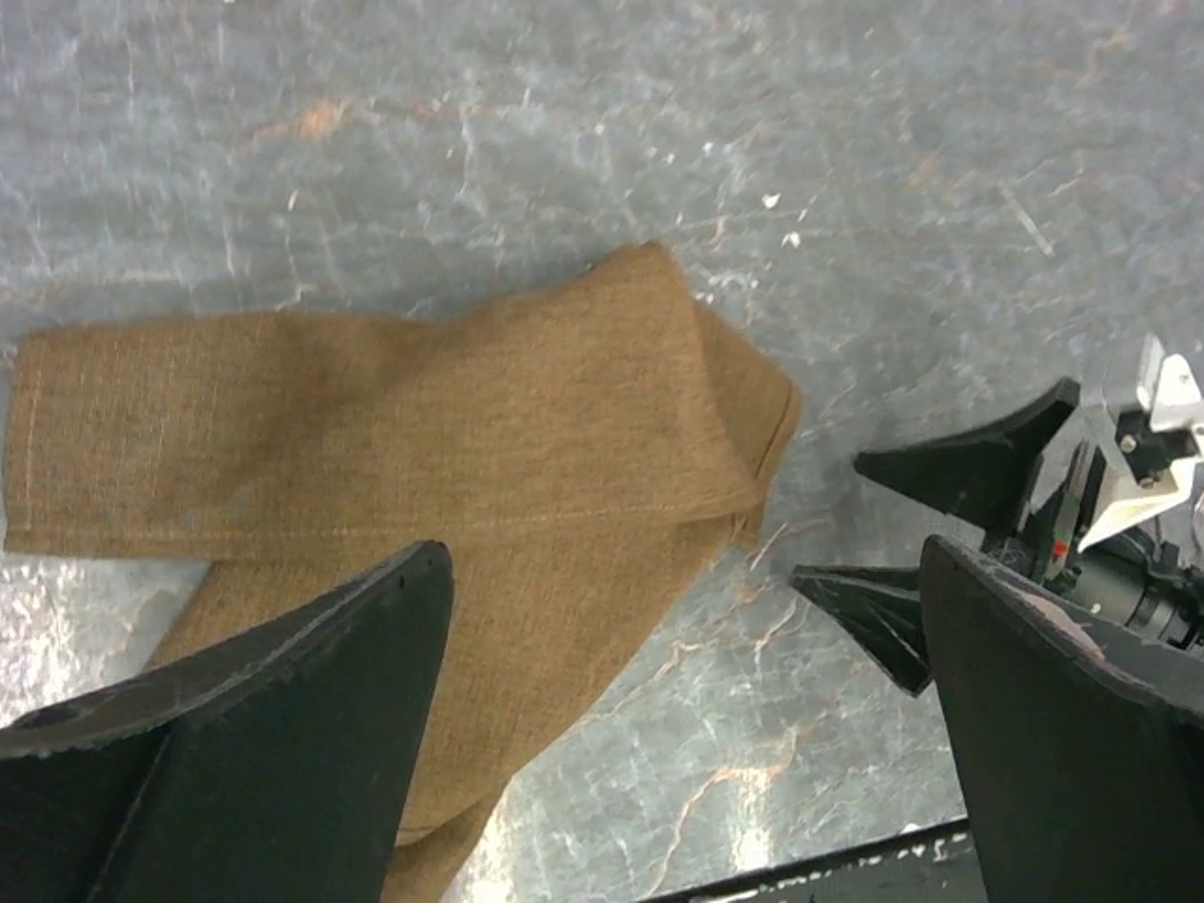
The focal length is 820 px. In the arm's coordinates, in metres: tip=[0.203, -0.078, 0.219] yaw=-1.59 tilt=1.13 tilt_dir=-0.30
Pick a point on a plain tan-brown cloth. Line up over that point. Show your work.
Plain tan-brown cloth: at (554, 431)
Spot straight below the gripper: (418, 580)
Offset right in the picture: about 0.035 m
Offset up in the picture: about 0.056 m
Picture right, in the arm's axes = (cos(yaw), sin(yaw)) = (cos(-1.59), sin(-1.59)) = (-0.019, -1.000)
Picture up, in the arm's axes = (-sin(yaw), cos(yaw)) = (1.000, -0.019)
Move = offset right * picture right + offset up * picture up = 0.035 * (-0.019, -1.000) + 0.056 * (1.000, -0.019) = (0.055, -0.036) m
Goal = tip + move = (0.203, -0.078) + (0.055, -0.036) = (0.258, -0.114) m
Distance to move = sqrt(0.055^2 + (-0.036)^2) = 0.066 m
Lined up already (within 0.02 m)? 0.066 >= 0.02, so no
